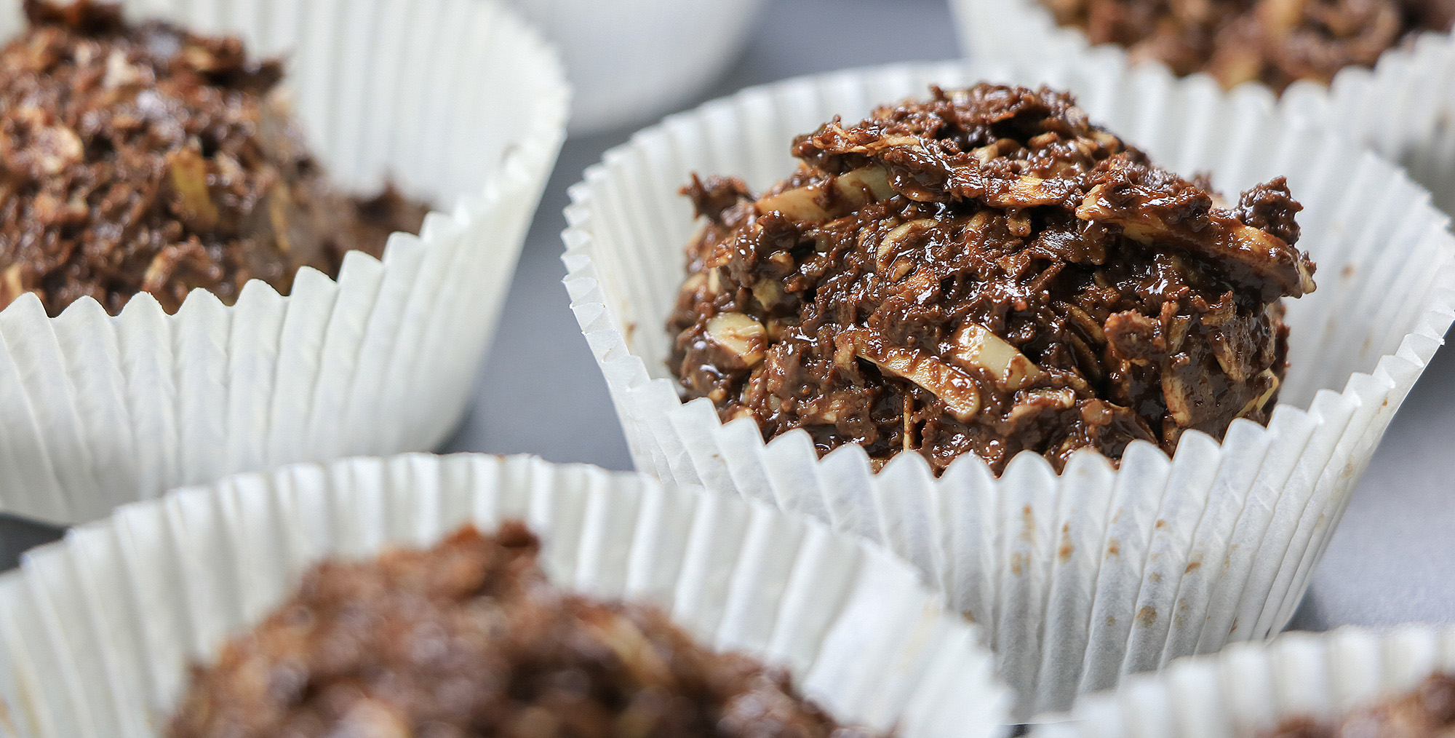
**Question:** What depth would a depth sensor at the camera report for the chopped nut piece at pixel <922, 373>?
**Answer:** around 12.4 centimetres

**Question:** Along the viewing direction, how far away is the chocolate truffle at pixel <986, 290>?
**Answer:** around 12.5 centimetres

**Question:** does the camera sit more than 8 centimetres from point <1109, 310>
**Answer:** yes

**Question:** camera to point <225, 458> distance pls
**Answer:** around 14.5 centimetres

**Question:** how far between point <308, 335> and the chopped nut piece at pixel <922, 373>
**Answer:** around 4.3 centimetres

